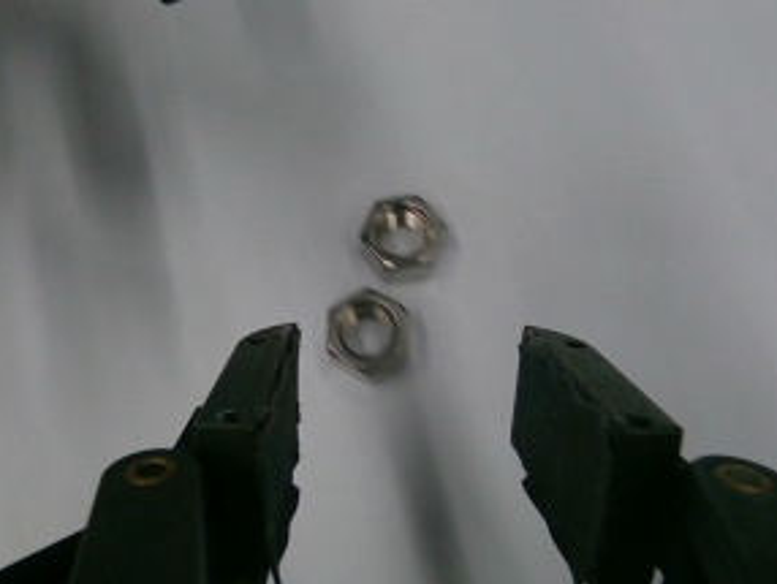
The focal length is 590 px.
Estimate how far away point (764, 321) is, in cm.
15.7
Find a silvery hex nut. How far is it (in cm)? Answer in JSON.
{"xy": [368, 305], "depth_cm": 16.6}
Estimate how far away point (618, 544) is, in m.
0.073
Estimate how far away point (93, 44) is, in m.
0.205
